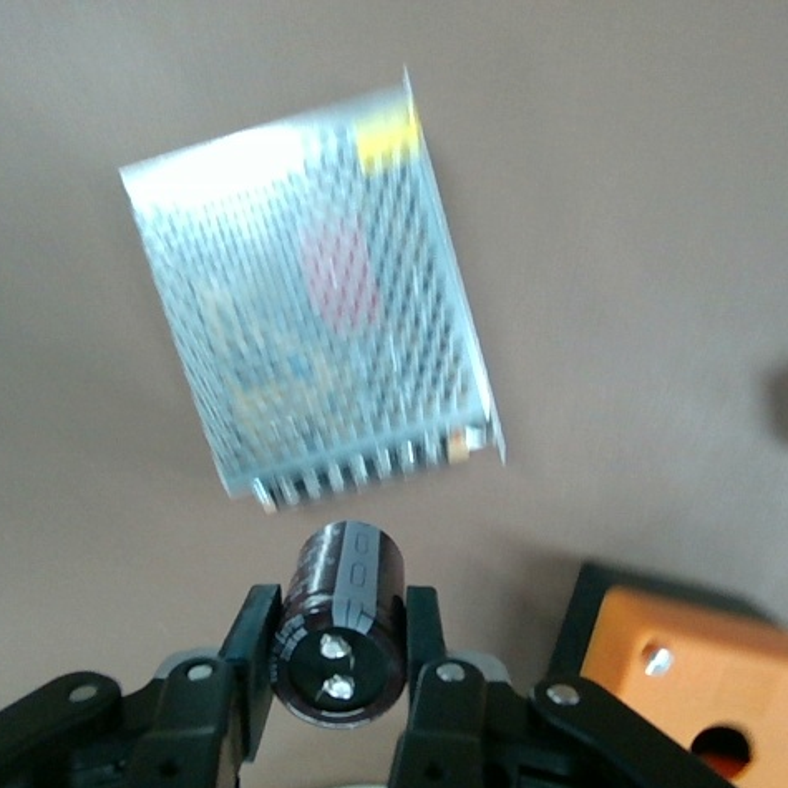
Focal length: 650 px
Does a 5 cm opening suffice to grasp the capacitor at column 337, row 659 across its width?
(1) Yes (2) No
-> 1
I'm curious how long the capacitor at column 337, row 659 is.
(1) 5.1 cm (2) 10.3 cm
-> 1
